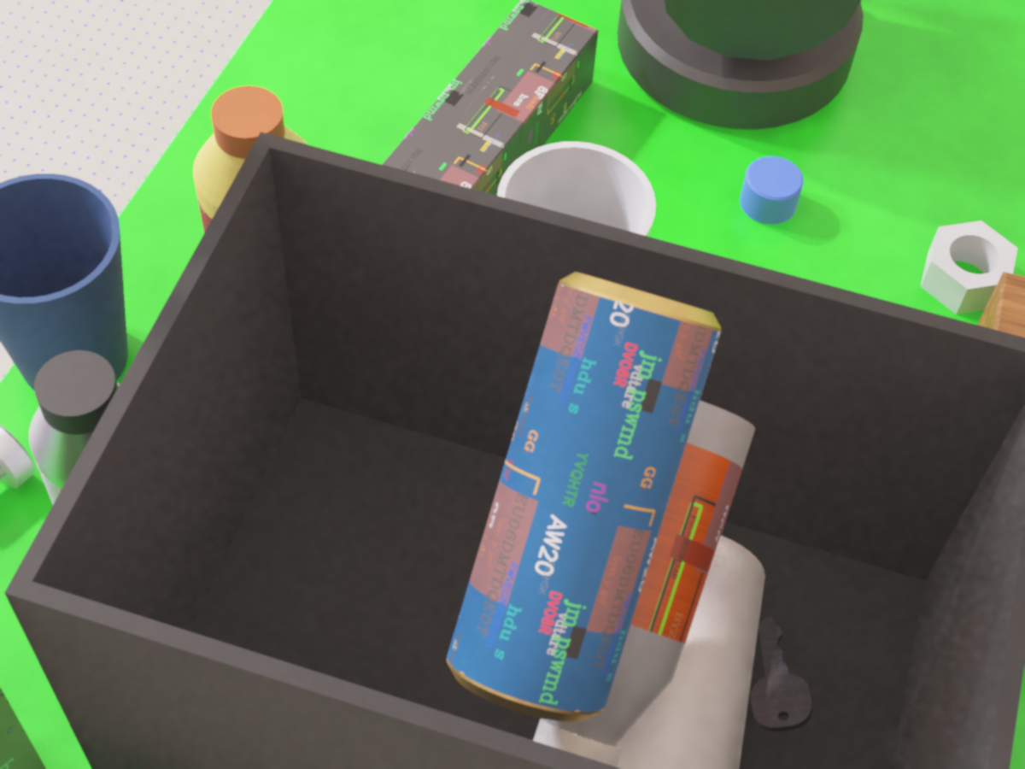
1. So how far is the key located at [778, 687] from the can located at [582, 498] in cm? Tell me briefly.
16.8 centimetres
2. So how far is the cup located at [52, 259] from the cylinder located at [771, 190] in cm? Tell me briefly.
34.3 centimetres
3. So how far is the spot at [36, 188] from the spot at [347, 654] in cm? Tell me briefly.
24.0 centimetres
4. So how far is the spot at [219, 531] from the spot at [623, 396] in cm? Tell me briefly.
24.6 centimetres
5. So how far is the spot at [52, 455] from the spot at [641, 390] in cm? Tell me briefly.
25.5 centimetres
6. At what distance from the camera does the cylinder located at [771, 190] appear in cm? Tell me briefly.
Close to 78.2 centimetres.
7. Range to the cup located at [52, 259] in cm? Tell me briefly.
71.4 centimetres or so.
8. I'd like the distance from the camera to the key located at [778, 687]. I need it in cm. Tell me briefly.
Estimated at 60.2 centimetres.
